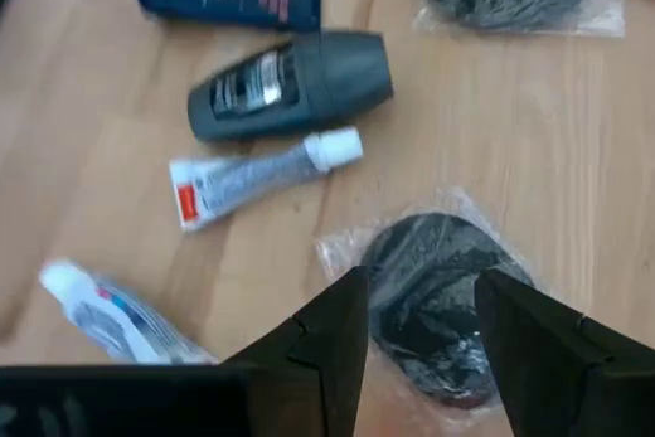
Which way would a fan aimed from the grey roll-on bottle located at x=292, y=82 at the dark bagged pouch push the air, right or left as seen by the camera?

right

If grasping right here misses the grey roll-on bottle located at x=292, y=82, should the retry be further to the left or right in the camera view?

left

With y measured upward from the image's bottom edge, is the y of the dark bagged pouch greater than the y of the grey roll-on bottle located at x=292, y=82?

no

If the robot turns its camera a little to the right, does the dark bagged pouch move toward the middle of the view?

yes

